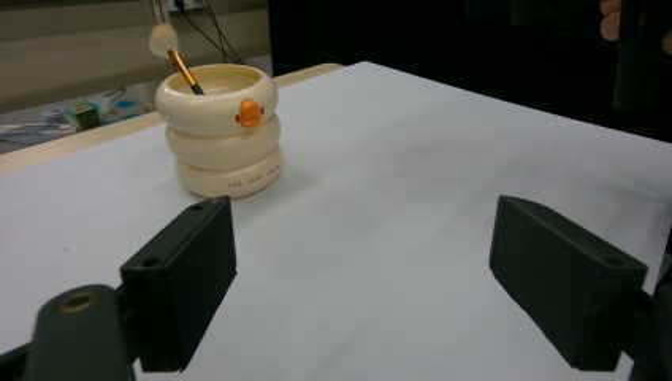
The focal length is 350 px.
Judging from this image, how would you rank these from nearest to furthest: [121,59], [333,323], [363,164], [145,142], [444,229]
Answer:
[333,323]
[444,229]
[363,164]
[145,142]
[121,59]

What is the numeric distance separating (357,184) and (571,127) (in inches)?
13.04

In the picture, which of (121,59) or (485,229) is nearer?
(485,229)

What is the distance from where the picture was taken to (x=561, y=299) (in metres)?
0.072

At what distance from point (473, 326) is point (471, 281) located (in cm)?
3.7

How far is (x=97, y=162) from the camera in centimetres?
37.0

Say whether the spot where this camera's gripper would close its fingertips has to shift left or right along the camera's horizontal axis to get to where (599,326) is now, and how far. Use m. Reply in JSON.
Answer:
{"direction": "right", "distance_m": 0.042}

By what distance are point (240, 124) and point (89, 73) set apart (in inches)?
63.37

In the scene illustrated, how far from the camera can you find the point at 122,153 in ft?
1.271

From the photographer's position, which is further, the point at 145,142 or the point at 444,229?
the point at 145,142

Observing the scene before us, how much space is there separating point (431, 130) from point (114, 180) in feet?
1.210

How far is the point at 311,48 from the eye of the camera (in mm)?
1482

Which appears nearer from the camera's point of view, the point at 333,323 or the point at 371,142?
the point at 333,323

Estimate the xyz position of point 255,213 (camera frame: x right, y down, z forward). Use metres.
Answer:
(-0.072, 0.020, 0.308)

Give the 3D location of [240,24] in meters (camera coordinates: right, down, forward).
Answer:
(-0.490, -0.847, 1.746)

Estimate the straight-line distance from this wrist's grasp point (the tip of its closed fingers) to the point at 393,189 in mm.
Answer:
232

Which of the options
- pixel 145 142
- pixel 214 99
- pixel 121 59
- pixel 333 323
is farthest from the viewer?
pixel 121 59

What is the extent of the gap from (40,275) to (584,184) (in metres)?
0.489

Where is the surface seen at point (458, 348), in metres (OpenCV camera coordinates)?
(0.075, 0.096, 0.210)

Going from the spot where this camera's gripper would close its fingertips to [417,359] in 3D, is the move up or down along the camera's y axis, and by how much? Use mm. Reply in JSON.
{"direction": "down", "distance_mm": 93}

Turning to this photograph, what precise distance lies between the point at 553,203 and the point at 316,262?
23.9 cm

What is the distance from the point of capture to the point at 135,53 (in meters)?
1.533

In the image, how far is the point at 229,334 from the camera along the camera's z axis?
21.3 centimetres

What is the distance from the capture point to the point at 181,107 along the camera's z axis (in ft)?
0.871

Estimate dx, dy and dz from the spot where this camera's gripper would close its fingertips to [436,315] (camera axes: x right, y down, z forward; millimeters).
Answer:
(57, 75, 114)

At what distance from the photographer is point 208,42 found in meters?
1.688

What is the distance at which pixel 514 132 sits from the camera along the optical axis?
1.478ft
